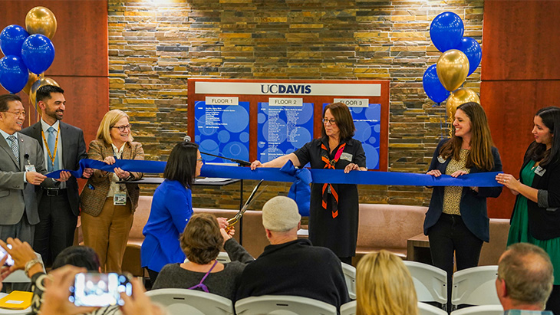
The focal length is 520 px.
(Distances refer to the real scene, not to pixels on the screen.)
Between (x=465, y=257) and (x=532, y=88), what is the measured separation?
3.07 m

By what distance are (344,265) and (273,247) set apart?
2.69ft

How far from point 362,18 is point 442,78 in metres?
1.68

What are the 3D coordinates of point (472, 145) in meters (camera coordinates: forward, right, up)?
(4.11, 1.52, 0.10)

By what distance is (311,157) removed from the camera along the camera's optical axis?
4.65m

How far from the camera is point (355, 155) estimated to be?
450cm

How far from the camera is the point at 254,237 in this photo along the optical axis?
21.1ft

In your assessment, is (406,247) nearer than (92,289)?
No

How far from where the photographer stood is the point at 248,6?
6.59 metres

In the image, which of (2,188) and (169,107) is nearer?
(2,188)

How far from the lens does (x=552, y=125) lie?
12.8ft

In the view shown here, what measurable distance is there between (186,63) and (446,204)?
13.2 feet

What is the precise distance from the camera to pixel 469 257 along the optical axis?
4043mm

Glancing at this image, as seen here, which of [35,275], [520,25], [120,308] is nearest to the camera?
[120,308]

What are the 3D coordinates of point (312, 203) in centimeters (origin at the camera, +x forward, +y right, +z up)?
(452, 28, -40)

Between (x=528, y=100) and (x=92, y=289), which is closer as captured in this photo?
(x=92, y=289)

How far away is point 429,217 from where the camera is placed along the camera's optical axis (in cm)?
420

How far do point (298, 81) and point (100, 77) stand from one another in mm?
2666

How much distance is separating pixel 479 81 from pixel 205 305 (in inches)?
192

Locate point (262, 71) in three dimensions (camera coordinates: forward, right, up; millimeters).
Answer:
(6664, -221, 1102)

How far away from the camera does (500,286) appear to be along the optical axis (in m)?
2.21

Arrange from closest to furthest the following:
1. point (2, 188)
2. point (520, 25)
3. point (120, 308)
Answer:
point (120, 308) → point (2, 188) → point (520, 25)

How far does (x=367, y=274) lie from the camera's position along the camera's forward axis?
205 centimetres
